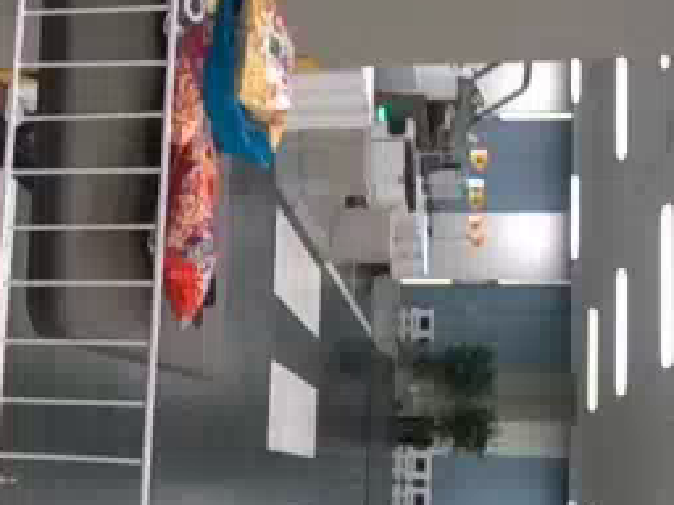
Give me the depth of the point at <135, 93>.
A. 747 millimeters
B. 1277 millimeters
B
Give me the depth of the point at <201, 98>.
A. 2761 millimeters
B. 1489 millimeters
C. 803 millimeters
B
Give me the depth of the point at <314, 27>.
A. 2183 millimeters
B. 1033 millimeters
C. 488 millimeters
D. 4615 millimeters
A
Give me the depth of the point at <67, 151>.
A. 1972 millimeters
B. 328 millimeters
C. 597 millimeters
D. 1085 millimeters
D
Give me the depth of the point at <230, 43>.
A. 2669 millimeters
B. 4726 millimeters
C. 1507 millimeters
C
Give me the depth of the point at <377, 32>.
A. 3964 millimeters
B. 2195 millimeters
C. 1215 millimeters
B
